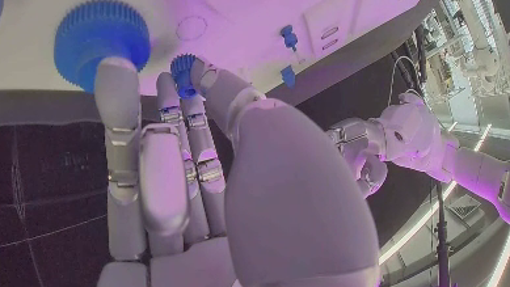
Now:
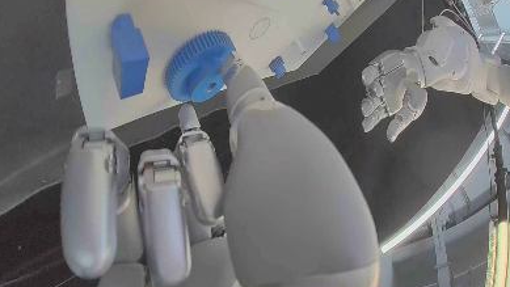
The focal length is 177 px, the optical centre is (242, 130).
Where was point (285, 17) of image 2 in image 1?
[227, 28]
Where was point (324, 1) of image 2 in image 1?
[282, 32]
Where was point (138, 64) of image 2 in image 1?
moved
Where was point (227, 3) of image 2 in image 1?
out of view
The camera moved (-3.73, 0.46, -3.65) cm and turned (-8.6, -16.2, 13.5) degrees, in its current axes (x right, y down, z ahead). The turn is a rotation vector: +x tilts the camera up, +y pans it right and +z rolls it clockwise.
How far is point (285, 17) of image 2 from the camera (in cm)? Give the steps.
Match in image 1: (227, 28)
Lens distortion: too large to triangulate
Estimated depth ~ 16.5 cm
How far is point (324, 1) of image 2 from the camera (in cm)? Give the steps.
Match in image 1: (282, 32)
Lens distortion: too large to triangulate
Estimated depth ~ 17.7 cm
